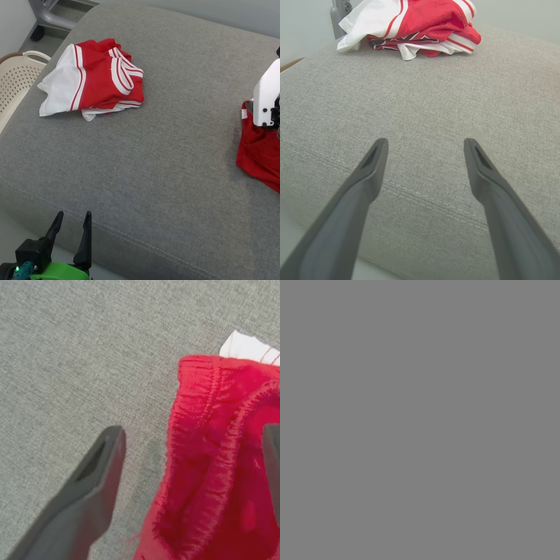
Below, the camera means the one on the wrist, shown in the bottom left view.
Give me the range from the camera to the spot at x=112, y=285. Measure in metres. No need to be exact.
Close to 0.20m.
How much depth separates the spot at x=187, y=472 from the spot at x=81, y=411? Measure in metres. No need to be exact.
About 0.06m.
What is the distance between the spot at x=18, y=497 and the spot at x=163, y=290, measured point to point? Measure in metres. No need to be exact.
Roughly 0.14m in a straight line.
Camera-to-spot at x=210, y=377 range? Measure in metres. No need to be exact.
Maybe 0.14m.
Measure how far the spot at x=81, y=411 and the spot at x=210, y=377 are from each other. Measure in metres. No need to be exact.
Close to 0.08m.
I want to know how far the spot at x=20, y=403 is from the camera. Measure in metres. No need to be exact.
It's about 0.20m away.
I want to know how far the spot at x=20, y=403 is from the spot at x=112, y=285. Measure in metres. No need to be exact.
It's about 0.08m.
